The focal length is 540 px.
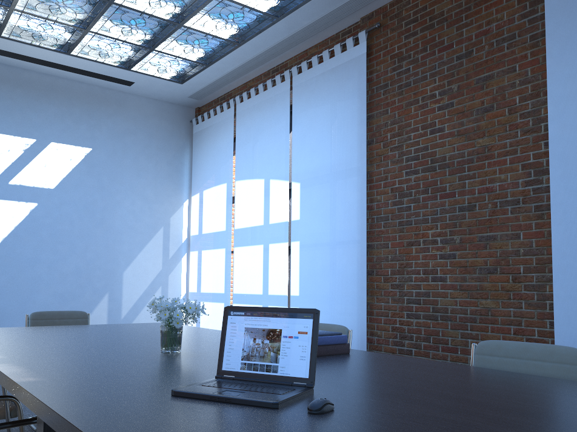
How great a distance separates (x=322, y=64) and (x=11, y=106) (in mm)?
4105

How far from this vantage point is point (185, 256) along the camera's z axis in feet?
27.3

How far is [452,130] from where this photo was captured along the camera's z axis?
4.71m

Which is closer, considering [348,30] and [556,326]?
[556,326]

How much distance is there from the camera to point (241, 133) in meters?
7.34

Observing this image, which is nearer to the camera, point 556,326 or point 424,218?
point 556,326

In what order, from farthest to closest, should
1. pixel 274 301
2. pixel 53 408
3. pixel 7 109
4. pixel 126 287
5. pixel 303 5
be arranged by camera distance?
pixel 126 287 > pixel 7 109 > pixel 274 301 > pixel 303 5 > pixel 53 408

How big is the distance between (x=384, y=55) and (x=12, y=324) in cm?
553

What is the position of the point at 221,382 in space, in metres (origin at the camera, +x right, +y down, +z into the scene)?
(-0.23, 0.58, 1.85)

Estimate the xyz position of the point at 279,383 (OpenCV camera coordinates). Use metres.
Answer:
(-0.03, 0.58, 1.82)

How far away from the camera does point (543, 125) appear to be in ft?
13.3

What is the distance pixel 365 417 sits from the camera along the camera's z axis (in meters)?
1.45

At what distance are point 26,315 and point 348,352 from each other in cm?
317

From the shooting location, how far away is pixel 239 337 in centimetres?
195

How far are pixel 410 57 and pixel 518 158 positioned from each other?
1.56 metres

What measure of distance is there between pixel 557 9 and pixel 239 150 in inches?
170

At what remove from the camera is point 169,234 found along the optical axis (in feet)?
26.9

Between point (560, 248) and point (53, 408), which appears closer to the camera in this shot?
point (53, 408)

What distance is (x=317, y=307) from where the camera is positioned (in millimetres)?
5773

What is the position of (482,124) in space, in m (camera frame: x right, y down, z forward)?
(1.59, -0.75, 4.48)

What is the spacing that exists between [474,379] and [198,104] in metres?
7.18

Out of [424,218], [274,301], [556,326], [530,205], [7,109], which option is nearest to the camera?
[556,326]

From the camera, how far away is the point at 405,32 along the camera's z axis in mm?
5247
